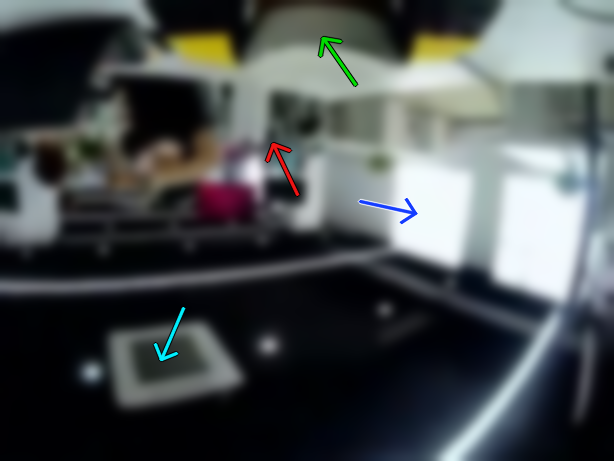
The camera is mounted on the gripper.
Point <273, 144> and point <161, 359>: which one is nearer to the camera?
Point <161, 359>.
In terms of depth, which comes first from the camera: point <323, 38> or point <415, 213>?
Point <323, 38>.
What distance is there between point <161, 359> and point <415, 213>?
~4.90 m.
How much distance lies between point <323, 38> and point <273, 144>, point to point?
~4.15 m.
